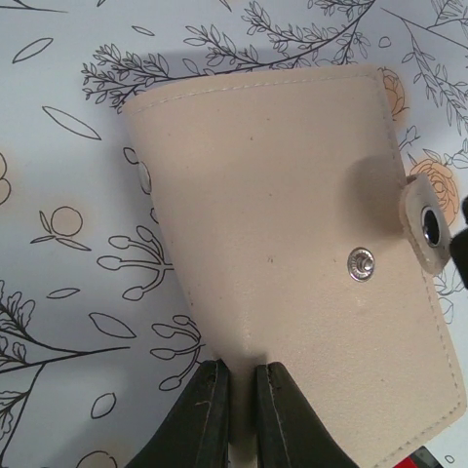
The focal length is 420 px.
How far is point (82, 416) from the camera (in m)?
0.091
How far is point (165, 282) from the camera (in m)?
0.103
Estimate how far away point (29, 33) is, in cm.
9.6
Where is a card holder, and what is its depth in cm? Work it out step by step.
Location: (279, 195)
Opposite edges: (184, 305), (444, 223)
Size in the image = sqrt((444 - 184)^2 + (305 - 223)^2) = 273 px
Real size: about 6.4 cm
Distance from the camera = focal length * real size / size in the image = 420 * 6.4 / 273 = 9.8 cm
